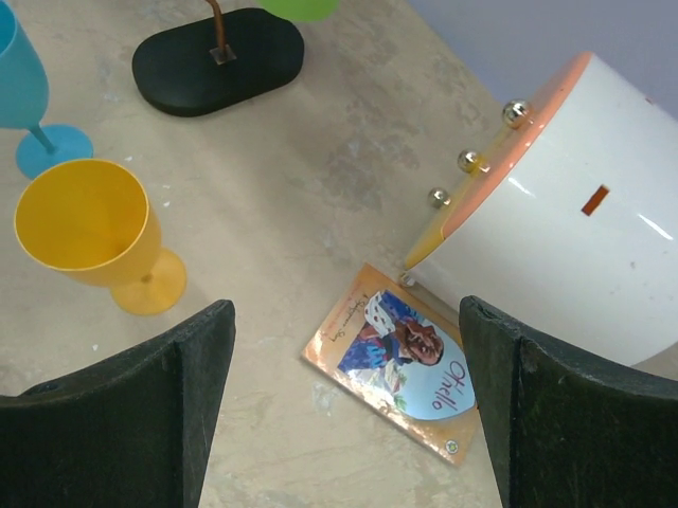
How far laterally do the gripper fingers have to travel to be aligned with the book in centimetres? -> 4.1 cm to the right
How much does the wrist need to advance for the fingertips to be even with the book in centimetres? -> about 13.1 cm
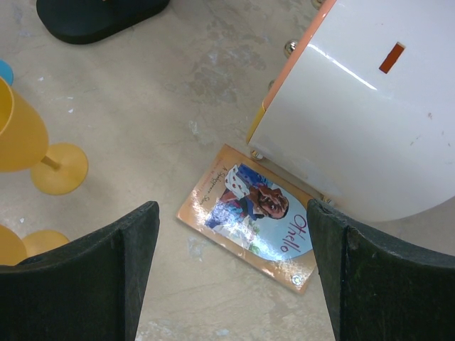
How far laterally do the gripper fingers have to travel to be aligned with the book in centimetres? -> 1.3 cm to the right
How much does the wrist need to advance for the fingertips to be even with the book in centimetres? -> about 13.0 cm
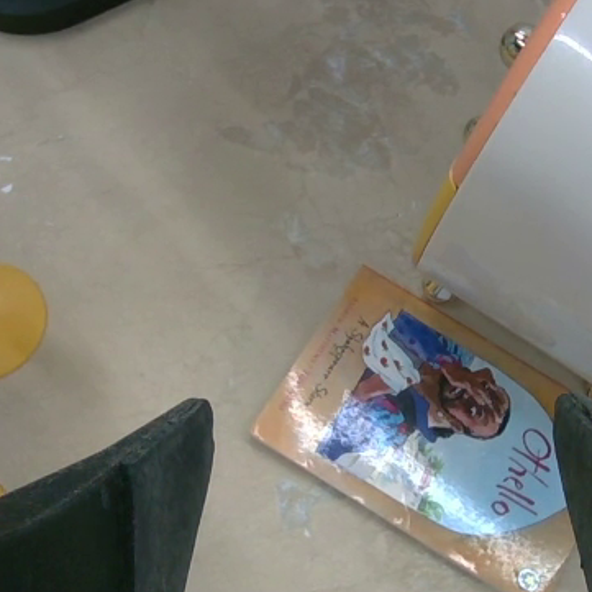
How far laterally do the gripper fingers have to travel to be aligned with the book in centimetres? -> 1.3 cm to the right
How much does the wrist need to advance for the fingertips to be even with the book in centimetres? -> about 13.0 cm
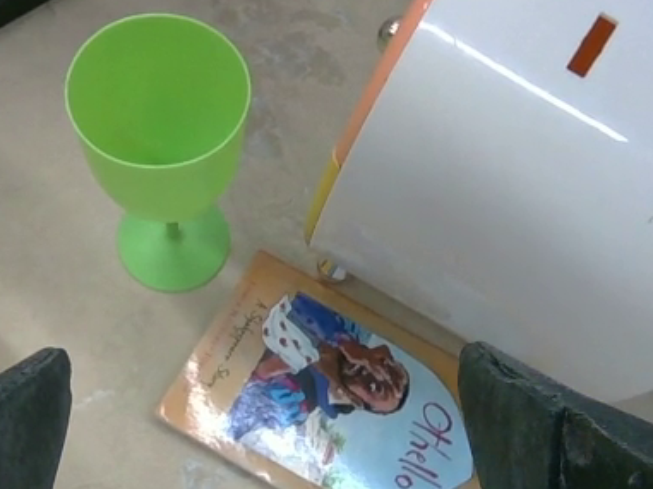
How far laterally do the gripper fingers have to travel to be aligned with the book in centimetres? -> 2.7 cm to the right
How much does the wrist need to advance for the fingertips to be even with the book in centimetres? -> about 13.2 cm
